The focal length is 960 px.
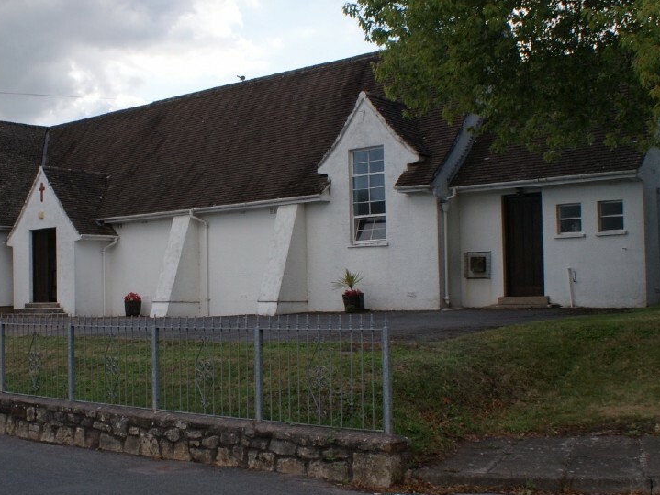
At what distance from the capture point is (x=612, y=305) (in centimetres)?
2115

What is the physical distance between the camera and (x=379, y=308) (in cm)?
2403

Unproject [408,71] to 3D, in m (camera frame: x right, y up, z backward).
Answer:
(1.23, 2.80, -15.42)

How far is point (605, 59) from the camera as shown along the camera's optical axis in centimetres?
1340

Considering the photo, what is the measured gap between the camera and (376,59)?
27.2m

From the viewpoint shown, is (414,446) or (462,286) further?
(462,286)

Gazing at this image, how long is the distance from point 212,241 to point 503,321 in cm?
1101

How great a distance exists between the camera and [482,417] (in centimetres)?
1138

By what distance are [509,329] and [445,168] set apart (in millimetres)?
8440

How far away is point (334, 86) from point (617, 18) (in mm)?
16500

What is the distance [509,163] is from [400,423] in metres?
13.4

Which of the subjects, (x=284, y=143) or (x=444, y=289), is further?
(x=284, y=143)

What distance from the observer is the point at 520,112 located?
49.0ft

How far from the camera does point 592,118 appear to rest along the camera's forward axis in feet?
49.4

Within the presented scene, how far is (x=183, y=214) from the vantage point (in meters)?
27.3

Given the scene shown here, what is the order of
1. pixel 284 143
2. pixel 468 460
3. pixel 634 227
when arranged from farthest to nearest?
pixel 284 143 > pixel 634 227 > pixel 468 460

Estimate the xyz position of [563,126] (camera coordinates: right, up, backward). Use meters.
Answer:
(3.54, 1.85, -15.03)

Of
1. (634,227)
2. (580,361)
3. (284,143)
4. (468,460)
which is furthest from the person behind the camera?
(284,143)

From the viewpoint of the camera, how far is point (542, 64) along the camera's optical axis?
1410 centimetres

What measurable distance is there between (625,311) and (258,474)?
11.8 m

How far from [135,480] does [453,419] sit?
3687 millimetres

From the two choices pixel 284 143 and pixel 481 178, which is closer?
pixel 481 178

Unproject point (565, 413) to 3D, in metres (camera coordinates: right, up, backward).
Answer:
(2.70, -1.91, -11.41)
